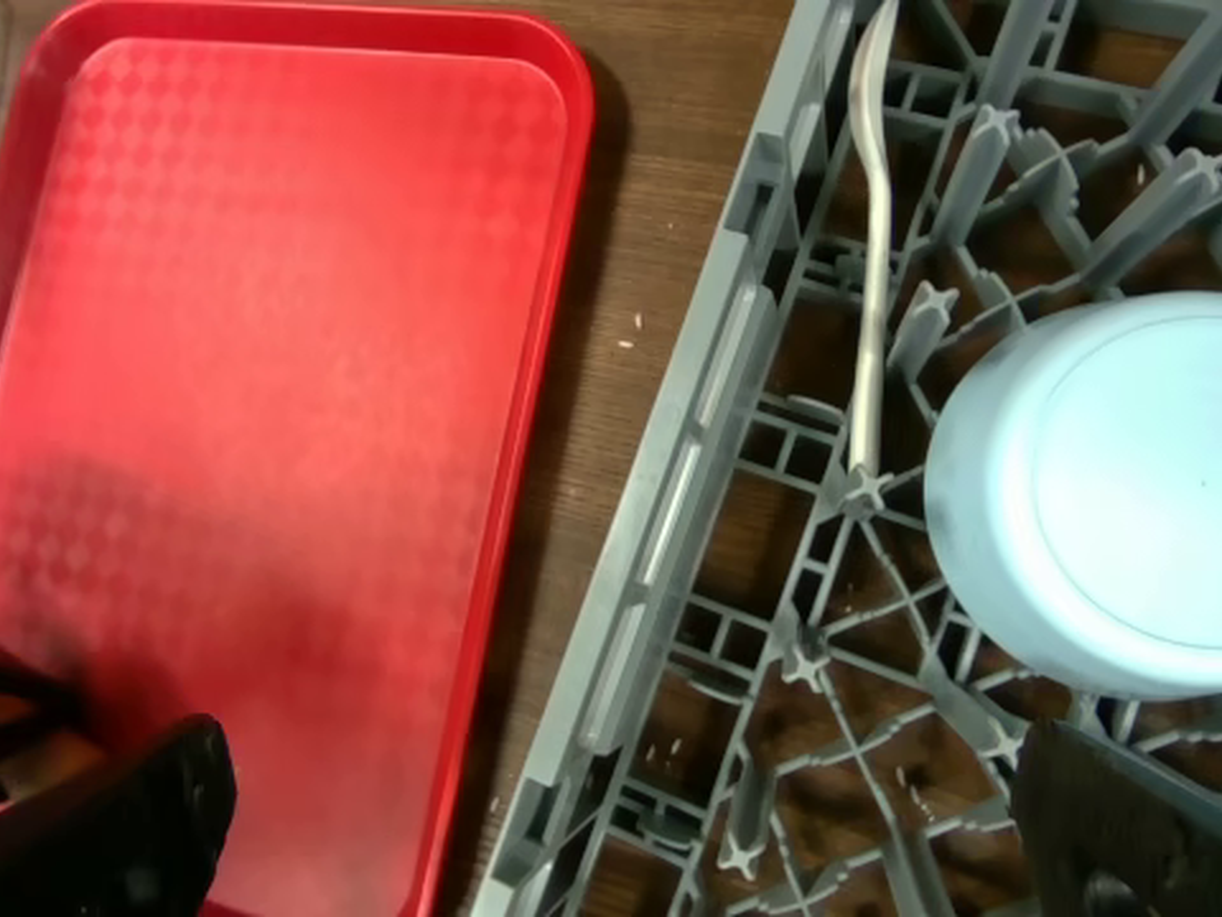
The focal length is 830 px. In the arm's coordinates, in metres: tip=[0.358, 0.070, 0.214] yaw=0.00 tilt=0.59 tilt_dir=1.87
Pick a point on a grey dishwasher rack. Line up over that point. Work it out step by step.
Grey dishwasher rack: pixel (683, 510)
Spot straight below the gripper: (735, 629)
Error right in the image ≈ -0.013 m
Error up in the image ≈ 0.040 m
Image right, in the arm's axes = (cos(yaw), sin(yaw)) = (cos(0.00), sin(0.00)) = (1.000, 0.000)
Image up, in the arm's axes = (-sin(yaw), cos(yaw)) = (0.000, 1.000)
Move = error right × image right + error up × image up = -0.013 × (1.000, 0.000) + 0.040 × (0.000, 1.000) = (-0.013, 0.040) m
Target = tip + move = (0.358, 0.070) + (-0.013, 0.040) = (0.345, 0.110) m
Distance to move = √((-0.013)² + 0.040²) = 0.042 m
Lined up before moving (within 0.02 m)? 0.042 ≥ 0.02, so no
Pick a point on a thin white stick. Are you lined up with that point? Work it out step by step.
Thin white stick: pixel (871, 230)
Spot straight below the gripper: (735, 629)
Error right in the image ≈ 0.047 m
Error up in the image ≈ 0.130 m
Image right, in the arm's axes = (cos(yaw), sin(yaw)) = (cos(0.00), sin(0.00)) = (1.000, 0.000)
Image up, in the arm's axes = (-sin(yaw), cos(yaw)) = (0.000, 1.000)
Move = error right × image right + error up × image up = 0.047 × (1.000, 0.000) + 0.130 × (0.000, 1.000) = (0.047, 0.130) m
Target = tip + move = (0.358, 0.070) + (0.047, 0.130) = (0.405, 0.200) m
Distance to move = √(0.047² + 0.130²) = 0.138 m
Lined up (within 0.02 m)? 0.138 ≥ 0.02, so no
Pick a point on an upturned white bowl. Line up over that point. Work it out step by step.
Upturned white bowl: pixel (1205, 485)
Spot straight below the gripper: (735, 629)
Error right in the image ≈ 0.119 m
Error up in the image ≈ 0.043 m
Image right, in the arm's axes = (cos(yaw), sin(yaw)) = (cos(0.00), sin(0.00)) = (1.000, 0.000)
Image up, in the arm's axes = (-sin(yaw), cos(yaw)) = (0.000, 1.000)
Move = error right × image right + error up × image up = 0.119 × (1.000, 0.000) + 0.043 × (0.000, 1.000) = (0.119, 0.043) m
Target = tip + move = (0.358, 0.070) + (0.119, 0.043) = (0.477, 0.113) m
Distance to move = √(0.119² + 0.043²) = 0.127 m
Lined up before moving (within 0.02 m)? 0.127 ≥ 0.02, so no
